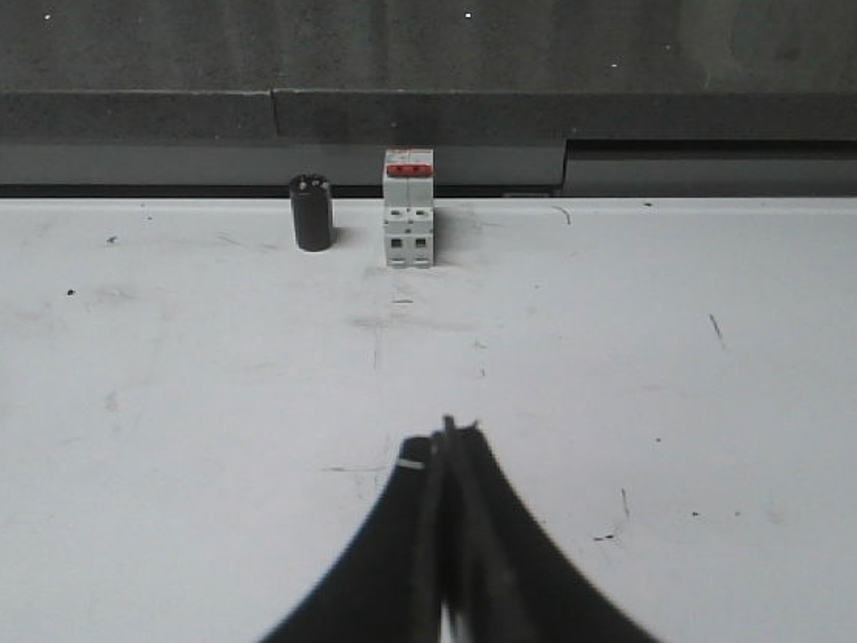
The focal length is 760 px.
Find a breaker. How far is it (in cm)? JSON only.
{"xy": [409, 169], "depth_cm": 52.5}
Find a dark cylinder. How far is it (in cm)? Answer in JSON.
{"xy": [308, 189], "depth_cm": 54.4}
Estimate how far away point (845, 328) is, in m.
0.50
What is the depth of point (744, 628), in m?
0.34
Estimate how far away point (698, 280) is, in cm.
54.1
